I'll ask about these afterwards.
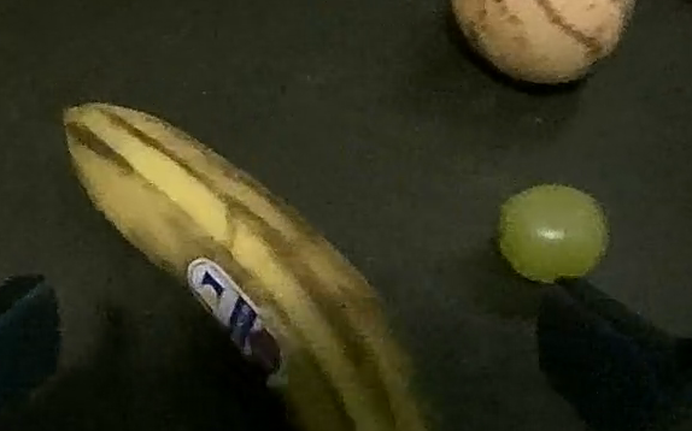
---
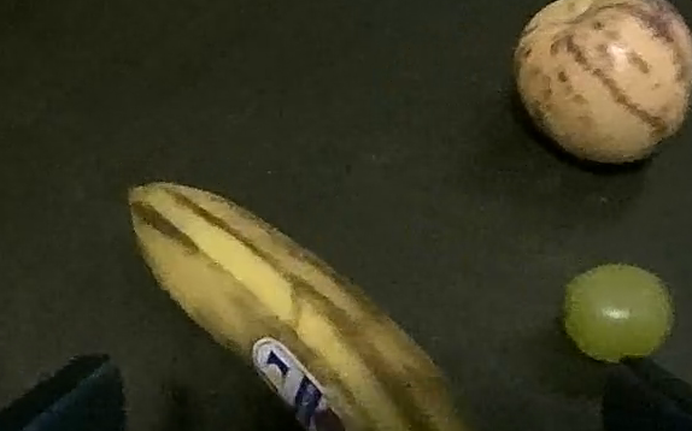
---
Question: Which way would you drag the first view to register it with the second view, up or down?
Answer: down

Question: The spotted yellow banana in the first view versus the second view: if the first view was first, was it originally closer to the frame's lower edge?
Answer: no

